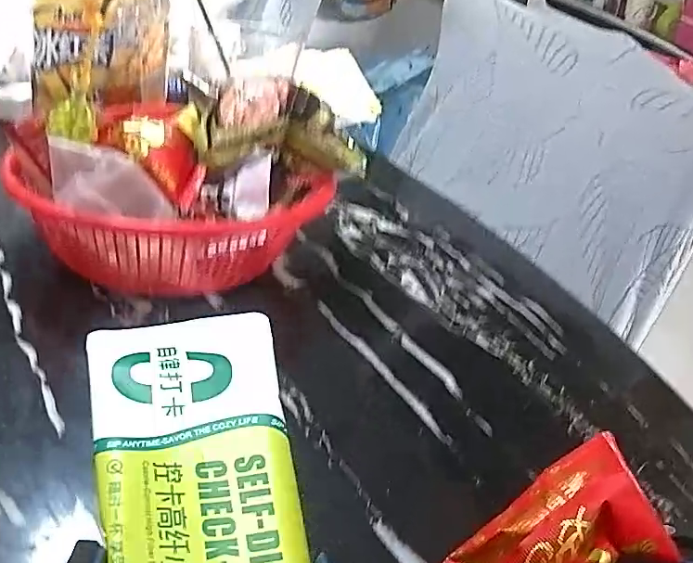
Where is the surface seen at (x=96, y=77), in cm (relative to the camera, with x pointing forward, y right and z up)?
(35.9, -16.4, 15.3)

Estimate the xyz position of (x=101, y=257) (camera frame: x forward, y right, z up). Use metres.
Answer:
(0.245, -0.111, 0.014)

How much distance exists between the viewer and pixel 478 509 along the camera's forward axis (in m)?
0.220

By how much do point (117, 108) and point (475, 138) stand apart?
481mm

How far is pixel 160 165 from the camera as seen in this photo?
0.885ft

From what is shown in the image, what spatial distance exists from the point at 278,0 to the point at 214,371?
656mm

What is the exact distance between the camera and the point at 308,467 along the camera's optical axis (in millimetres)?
215

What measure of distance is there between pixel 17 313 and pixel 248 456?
0.186m

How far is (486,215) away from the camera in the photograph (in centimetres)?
69.8

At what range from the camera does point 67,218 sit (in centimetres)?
22.2

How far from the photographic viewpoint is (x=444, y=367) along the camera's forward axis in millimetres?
293

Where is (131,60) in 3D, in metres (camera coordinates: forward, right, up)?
(0.363, -0.139, 0.163)

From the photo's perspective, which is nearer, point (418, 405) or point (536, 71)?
point (418, 405)

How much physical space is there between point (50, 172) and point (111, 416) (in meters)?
0.176

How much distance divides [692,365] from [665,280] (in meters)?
1.207

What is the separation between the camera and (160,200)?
10.39 inches

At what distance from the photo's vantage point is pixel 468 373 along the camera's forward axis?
29.3 centimetres

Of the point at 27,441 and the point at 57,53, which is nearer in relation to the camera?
the point at 27,441

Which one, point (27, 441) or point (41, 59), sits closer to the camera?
point (27, 441)

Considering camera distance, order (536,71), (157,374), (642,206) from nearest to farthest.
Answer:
(157,374) → (642,206) → (536,71)

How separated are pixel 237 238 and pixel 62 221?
0.078m

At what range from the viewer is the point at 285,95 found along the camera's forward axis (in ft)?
0.927

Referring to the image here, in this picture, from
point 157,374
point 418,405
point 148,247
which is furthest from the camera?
point 418,405
